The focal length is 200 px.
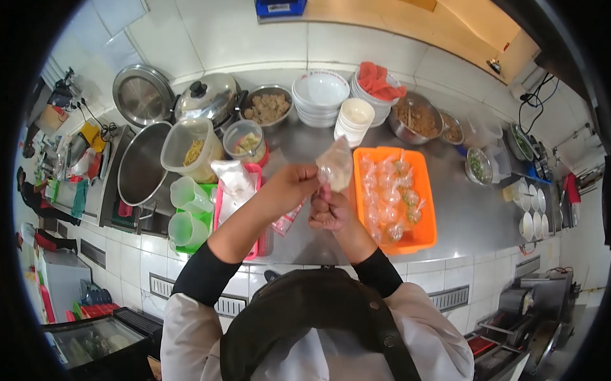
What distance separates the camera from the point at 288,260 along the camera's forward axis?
554 mm

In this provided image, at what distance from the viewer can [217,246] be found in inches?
9.38

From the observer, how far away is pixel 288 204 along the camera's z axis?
0.245 metres

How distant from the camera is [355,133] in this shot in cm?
53.7

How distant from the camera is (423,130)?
59.1 cm

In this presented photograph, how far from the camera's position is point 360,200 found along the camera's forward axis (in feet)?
1.659

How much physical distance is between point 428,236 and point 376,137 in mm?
408

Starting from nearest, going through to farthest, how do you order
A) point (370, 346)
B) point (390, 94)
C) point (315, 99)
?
point (370, 346) → point (390, 94) → point (315, 99)

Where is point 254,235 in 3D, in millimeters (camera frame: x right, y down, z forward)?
(-66, 58, 246)

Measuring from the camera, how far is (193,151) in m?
0.582

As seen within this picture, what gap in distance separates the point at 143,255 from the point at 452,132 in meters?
2.620

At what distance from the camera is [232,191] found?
1.916ft

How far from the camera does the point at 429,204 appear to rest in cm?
50.8

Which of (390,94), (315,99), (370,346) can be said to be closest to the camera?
(370,346)

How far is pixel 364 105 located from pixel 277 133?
1.050ft

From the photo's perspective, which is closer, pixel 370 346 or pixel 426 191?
pixel 370 346

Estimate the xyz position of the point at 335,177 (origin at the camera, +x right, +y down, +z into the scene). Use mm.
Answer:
(45, -19, 290)

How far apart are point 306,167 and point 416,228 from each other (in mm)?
471

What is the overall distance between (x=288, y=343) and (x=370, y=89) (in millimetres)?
604

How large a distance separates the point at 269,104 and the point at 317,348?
713mm

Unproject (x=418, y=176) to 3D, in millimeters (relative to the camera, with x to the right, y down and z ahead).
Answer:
(355, -49, 551)
